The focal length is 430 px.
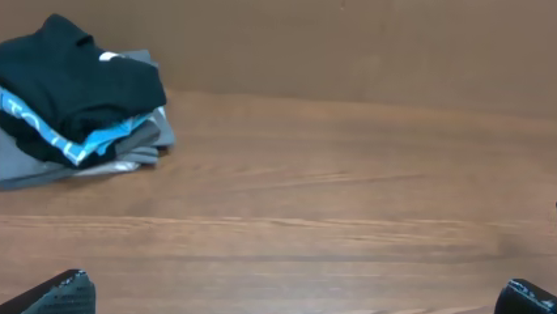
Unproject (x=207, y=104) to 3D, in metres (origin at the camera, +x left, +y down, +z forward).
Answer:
(0.149, -0.112, 0.899)

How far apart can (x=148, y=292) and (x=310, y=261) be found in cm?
22.4

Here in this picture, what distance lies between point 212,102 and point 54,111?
354 millimetres

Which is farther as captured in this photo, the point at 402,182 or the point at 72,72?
the point at 402,182

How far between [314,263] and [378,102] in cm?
51.2

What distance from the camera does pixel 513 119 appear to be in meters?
1.047

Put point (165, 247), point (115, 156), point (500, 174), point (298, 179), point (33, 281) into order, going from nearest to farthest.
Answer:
point (33, 281), point (165, 247), point (115, 156), point (298, 179), point (500, 174)

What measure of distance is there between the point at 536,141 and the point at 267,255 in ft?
2.449

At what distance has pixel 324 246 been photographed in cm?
64.7

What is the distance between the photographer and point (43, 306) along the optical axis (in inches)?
3.13

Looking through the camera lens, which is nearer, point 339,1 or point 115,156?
point 115,156

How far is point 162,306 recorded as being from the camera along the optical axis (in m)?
0.539

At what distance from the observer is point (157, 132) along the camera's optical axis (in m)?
0.716

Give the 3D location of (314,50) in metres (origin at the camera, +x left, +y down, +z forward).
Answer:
(-0.077, -0.227, 0.895)

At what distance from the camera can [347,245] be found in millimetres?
654

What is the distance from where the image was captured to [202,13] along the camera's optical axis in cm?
81.8

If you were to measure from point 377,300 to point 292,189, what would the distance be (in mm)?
235

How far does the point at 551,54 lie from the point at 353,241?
718 mm

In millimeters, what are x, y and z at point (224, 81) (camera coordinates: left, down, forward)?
(117, -164, 926)

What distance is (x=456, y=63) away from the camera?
3.128 feet

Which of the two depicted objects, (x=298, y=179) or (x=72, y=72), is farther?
(x=298, y=179)

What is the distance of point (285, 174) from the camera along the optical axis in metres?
0.760

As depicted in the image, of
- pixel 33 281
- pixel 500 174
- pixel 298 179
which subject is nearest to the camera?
pixel 33 281
